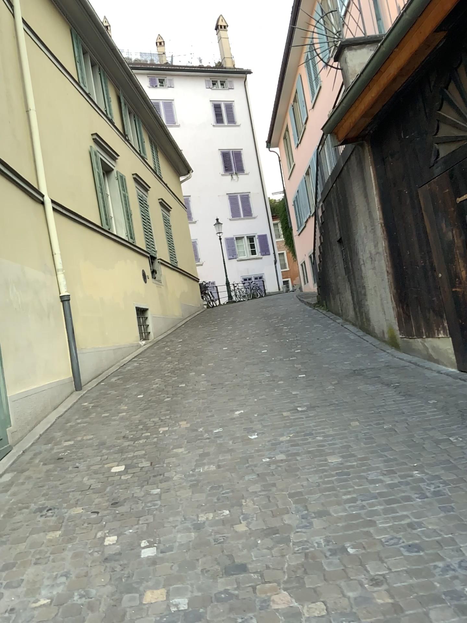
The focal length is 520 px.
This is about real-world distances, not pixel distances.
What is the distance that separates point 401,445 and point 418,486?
71cm

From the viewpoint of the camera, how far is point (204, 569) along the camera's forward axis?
2.56m

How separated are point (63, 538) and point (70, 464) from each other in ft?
4.83

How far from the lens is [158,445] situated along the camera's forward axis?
4691mm

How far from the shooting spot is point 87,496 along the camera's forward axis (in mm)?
3693

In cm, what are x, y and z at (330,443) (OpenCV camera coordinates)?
(76, 105, 411)

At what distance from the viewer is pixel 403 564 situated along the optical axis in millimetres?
2395

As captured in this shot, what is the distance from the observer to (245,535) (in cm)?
283

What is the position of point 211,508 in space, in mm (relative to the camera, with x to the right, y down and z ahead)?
(-141, 1231, 3217)

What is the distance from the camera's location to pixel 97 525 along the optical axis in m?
3.19

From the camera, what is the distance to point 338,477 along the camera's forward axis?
345 cm

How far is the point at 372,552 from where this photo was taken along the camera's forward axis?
2520 millimetres

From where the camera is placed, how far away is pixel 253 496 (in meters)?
3.32

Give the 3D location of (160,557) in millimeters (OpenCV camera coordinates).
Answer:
(-388, 1298, 2725)
